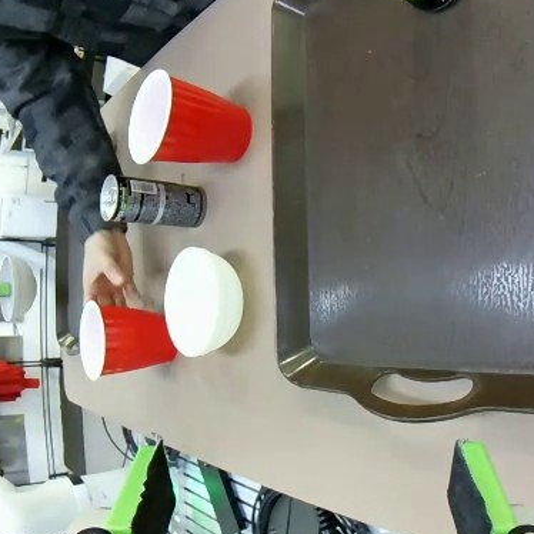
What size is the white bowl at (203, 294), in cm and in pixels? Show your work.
Physical span ≈ 10.5 cm
Opposite edges: (203, 249), (203, 354)
Span in pixels = 354 − 249 = 105 px
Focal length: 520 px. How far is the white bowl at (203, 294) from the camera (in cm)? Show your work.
Depth = focal length × physical span / span in pixels = 520 × 10.5 / 105 = 52.0 cm
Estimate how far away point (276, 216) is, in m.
0.451
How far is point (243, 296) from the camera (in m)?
0.537
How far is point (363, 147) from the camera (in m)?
0.404
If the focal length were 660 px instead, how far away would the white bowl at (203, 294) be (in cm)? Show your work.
Depth = focal length × physical span / span in pixels = 660 × 10.5 / 105 = 66.0 cm
